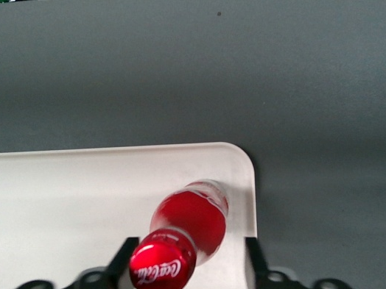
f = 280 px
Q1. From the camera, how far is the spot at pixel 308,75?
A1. 298 mm.

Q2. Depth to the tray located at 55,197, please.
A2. 324 mm.

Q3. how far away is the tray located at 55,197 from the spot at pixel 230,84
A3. 232 mm.

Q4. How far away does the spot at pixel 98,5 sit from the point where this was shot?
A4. 330 mm.

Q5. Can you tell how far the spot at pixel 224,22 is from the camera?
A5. 312 mm.

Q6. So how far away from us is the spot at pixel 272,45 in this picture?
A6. 305 mm.

